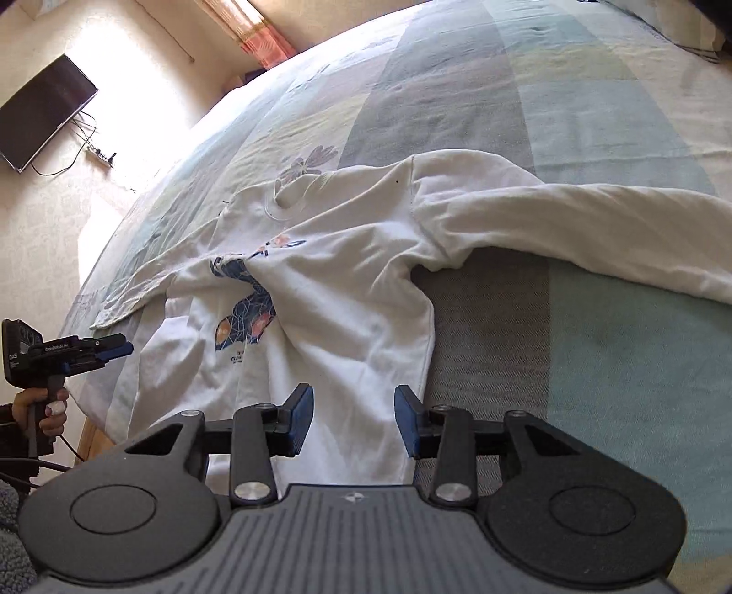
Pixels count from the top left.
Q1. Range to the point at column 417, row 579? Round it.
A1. 4 cm

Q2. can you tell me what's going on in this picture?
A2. a wrist camera view shows a gripper over a white long-sleeved top with a printed design, spread out on a bed with a checked cover, while a hand at the left holds another gripper-like device.

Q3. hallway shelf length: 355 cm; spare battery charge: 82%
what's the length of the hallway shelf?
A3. 355 cm

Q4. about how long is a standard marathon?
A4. about 42.2 km

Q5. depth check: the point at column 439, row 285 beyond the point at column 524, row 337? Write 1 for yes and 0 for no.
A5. 1

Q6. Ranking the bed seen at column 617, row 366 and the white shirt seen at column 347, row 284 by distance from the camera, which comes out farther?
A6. the white shirt

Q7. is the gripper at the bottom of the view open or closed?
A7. it's open

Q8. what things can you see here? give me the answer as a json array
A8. ["white long-sleeved top", "bed", "checked bedspread", "black gripper", "hand holding a black device", "wall-mounted tv", "cables", "orange curtain"]

